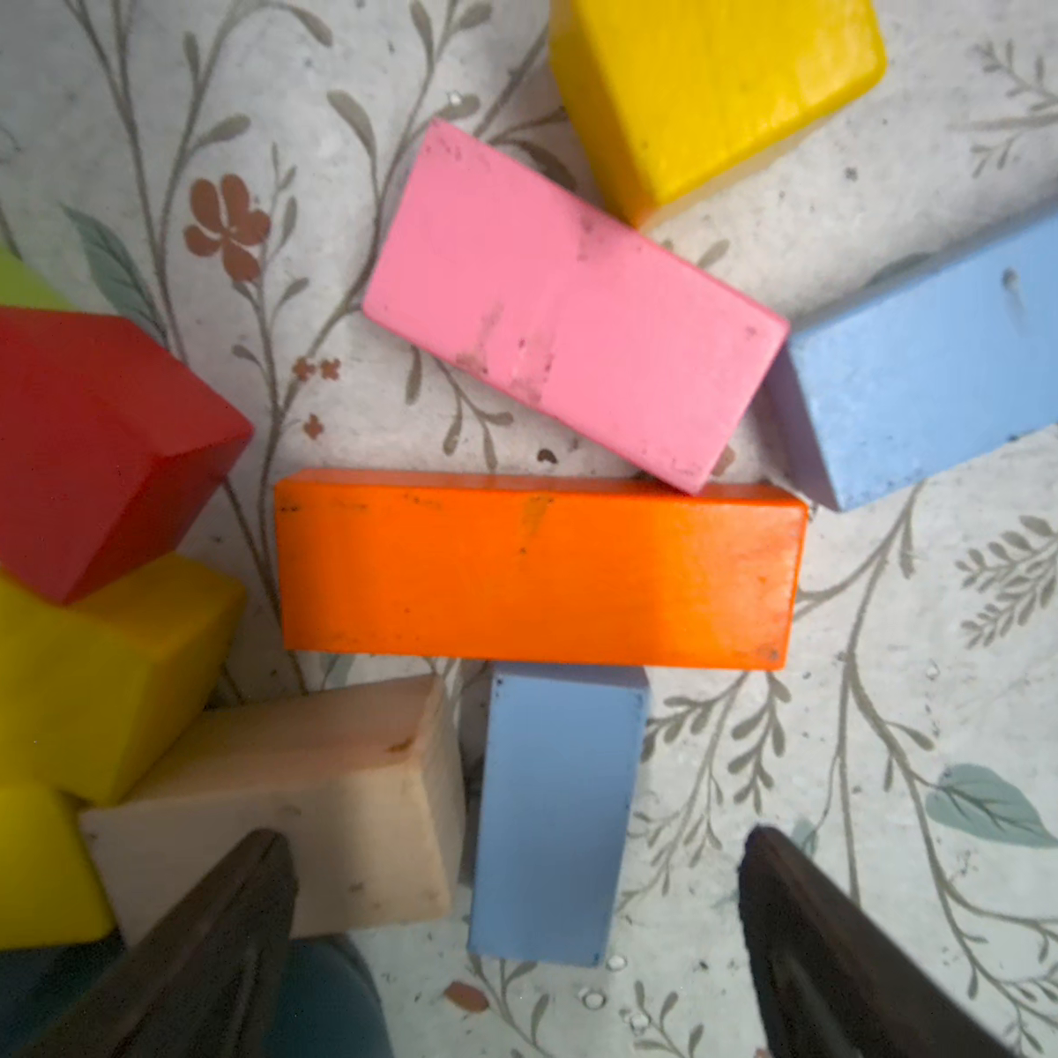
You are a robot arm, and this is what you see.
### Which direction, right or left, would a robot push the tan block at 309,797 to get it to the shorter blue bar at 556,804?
right

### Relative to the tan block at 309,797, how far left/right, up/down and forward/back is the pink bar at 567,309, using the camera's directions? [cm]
4.0 right, 7.1 up, 0.1 back

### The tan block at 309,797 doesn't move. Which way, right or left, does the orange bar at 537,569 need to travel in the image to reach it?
left

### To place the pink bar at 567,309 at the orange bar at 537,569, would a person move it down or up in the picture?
down

